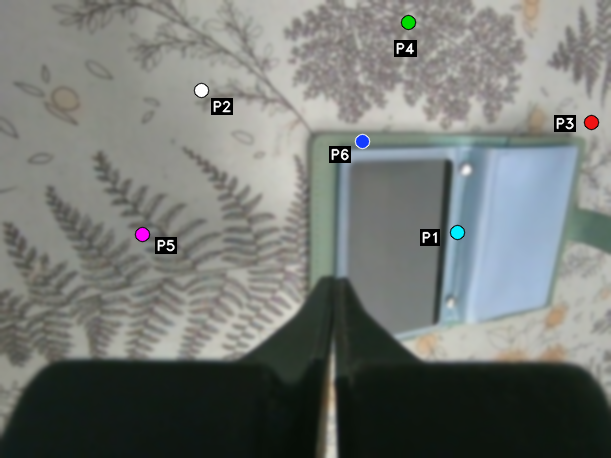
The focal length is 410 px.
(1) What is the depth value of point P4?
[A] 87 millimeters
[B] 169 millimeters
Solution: B
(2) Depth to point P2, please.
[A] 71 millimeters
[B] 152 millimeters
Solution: B
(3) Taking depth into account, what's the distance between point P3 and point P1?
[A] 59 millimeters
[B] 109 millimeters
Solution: B
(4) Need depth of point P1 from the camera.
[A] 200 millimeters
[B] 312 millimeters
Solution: A
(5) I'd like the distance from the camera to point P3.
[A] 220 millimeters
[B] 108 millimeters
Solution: A
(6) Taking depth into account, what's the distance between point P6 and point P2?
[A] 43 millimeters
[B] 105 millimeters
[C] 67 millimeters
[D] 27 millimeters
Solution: C
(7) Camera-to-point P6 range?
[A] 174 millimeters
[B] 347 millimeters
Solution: A
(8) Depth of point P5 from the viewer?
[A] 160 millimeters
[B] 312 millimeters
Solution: A
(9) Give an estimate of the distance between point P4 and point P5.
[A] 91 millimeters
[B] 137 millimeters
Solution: B
